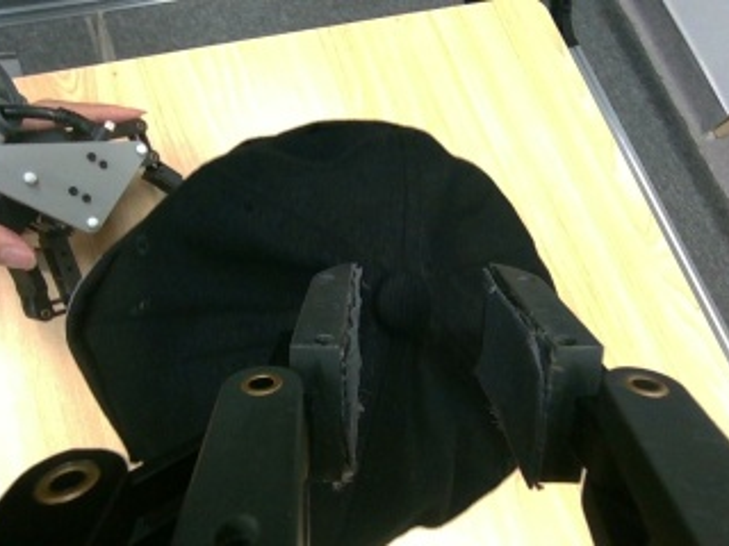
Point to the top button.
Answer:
(399, 299)

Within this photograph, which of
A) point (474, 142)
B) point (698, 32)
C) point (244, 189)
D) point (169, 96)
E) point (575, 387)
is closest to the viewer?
point (575, 387)

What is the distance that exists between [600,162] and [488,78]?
137mm

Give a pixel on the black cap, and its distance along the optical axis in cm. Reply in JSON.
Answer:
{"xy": [242, 299], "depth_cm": 16.5}

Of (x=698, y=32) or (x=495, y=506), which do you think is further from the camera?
(x=698, y=32)

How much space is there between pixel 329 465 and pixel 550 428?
0.04 metres

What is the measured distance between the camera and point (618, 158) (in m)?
0.48

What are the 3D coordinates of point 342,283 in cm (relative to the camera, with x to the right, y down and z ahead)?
(-0.4, 0.2, 10.2)

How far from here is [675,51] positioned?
1279 millimetres

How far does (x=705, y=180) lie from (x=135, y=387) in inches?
58.11

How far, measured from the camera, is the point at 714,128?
127.6 cm

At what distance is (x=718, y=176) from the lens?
126.2 centimetres

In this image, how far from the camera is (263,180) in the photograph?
0.540 ft

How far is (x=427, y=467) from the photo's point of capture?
0.505ft

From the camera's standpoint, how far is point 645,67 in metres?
1.32

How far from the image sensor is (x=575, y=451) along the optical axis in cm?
7.7

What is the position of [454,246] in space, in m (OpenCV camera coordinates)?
(0.031, -0.009, 0.170)

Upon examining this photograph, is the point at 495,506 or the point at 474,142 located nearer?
the point at 495,506

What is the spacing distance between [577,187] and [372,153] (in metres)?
0.36
